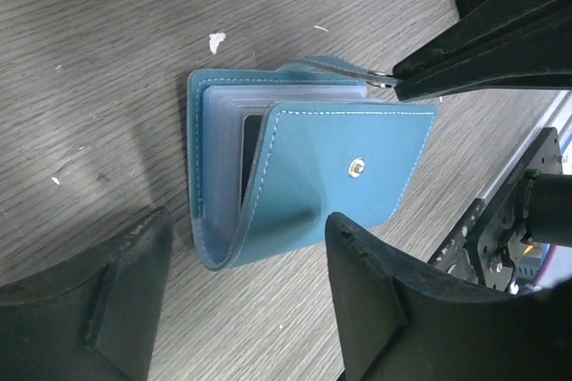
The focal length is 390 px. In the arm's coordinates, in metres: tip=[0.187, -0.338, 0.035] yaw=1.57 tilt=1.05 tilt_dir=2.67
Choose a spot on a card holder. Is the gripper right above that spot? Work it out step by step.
Card holder: pixel (337, 155)
Where the gripper would land: (246, 217)
Offset right in the image ≈ 0.022 m
Offset up in the image ≈ 0.023 m
Image right, in the arm's axes = (cos(yaw), sin(yaw)) = (cos(1.57), sin(1.57)) = (0.001, 1.000)
Image up, in the arm's axes = (-sin(yaw), cos(yaw)) = (-1.000, 0.001)
Move = offset right × image right + offset up × image up = 0.022 × (0.001, 1.000) + 0.023 × (-1.000, 0.001) = (-0.023, 0.022) m
New position = tip + move = (0.187, -0.338) + (-0.023, 0.022) = (0.164, -0.316) m
Distance to move = √((-0.023)² + 0.022²) = 0.032 m
Lined up (within 0.02 m)? 0.032 ≥ 0.02, so no
